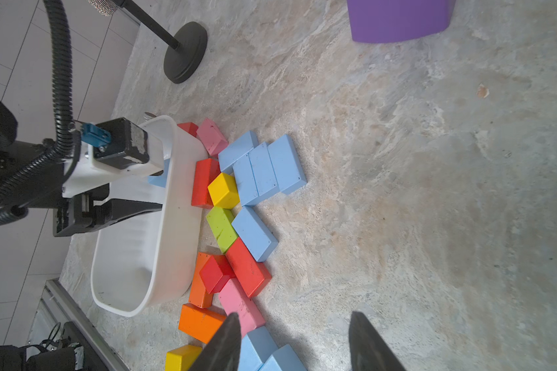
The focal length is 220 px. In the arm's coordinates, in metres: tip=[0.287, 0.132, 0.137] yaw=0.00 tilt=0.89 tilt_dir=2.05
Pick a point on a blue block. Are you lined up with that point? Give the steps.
Blue block: pixel (259, 240)
Going straight down, the gripper lands at: (366, 294)
Gap right in the image ≈ -0.114 m
Gap up in the image ≈ 0.049 m
Image right, in the arm's axes = (cos(yaw), sin(yaw)) = (cos(0.00), sin(0.00)) = (1.000, 0.000)
Image up, in the arm's axes = (-sin(yaw), cos(yaw)) = (0.000, 1.000)
Move = gap right · image right + gap up · image up = -0.114 · (1.000, 0.000) + 0.049 · (0.000, 1.000) = (-0.114, 0.049) m
New position = tip + move = (0.287, 0.132) + (-0.114, 0.049) = (0.173, 0.181) m
Distance to move = √((-0.114)² + 0.049²) = 0.124 m
Lined up (within 0.02 m)? 0.124 ≥ 0.02, so no
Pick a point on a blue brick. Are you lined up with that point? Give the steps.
Blue brick: pixel (289, 173)
Going straight down, the gripper lands at: (366, 294)
Gap right in the image ≈ -0.072 m
Gap up in the image ≈ 0.116 m
Image right, in the arm's axes = (cos(yaw), sin(yaw)) = (cos(0.00), sin(0.00)) = (1.000, 0.000)
Image up, in the arm's axes = (-sin(yaw), cos(yaw)) = (0.000, 1.000)
Move = gap right · image right + gap up · image up = -0.072 · (1.000, 0.000) + 0.116 · (0.000, 1.000) = (-0.072, 0.116) m
New position = tip + move = (0.287, 0.132) + (-0.072, 0.116) = (0.215, 0.248) m
Distance to move = √((-0.072)² + 0.116²) = 0.137 m
Lined up (within 0.02 m)? 0.137 ≥ 0.02, so no
